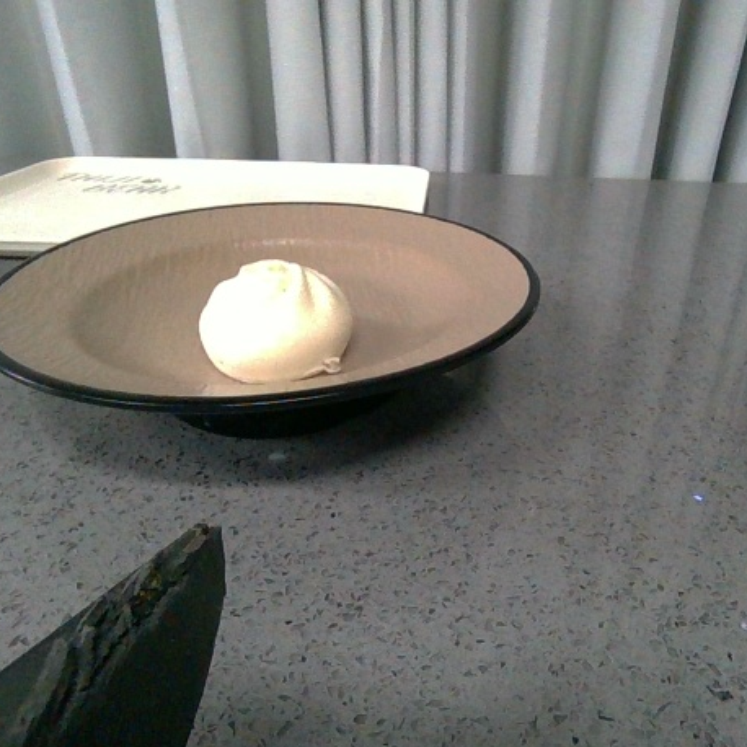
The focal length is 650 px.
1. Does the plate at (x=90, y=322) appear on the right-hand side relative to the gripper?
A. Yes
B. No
B
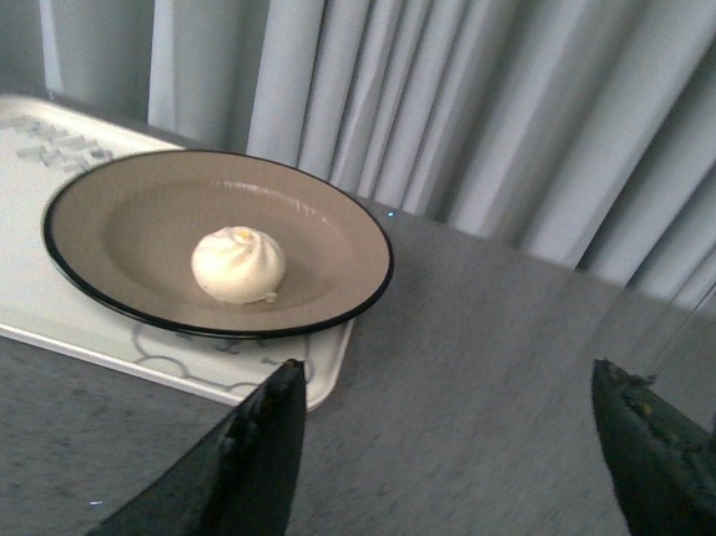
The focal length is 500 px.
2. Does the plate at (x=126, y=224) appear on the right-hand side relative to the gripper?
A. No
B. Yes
A
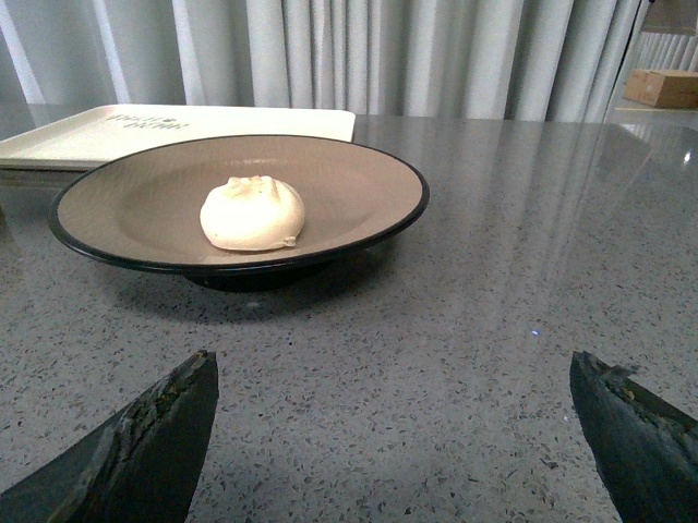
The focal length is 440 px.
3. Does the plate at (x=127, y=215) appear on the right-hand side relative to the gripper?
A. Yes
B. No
B
